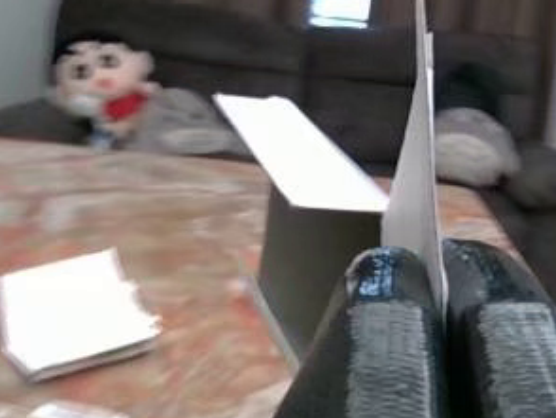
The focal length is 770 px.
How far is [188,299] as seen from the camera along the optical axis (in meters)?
0.62

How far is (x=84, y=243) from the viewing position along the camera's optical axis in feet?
2.46

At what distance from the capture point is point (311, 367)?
0.222 ft

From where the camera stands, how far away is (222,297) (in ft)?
2.08

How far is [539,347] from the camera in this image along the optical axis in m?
0.06

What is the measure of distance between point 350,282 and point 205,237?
0.72 meters

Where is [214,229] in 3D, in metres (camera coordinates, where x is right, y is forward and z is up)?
(-0.066, 0.822, -0.022)

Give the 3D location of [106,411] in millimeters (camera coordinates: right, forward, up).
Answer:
(-99, 459, -118)

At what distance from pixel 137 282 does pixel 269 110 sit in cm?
46.3

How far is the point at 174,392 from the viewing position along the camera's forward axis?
486mm

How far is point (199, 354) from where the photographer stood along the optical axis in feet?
1.76

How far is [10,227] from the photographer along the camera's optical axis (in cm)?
78.7

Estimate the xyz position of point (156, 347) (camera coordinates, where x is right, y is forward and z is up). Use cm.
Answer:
(-8.4, 54.3, -9.6)

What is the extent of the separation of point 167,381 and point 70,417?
71 mm

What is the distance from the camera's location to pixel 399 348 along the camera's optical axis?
0.213 feet
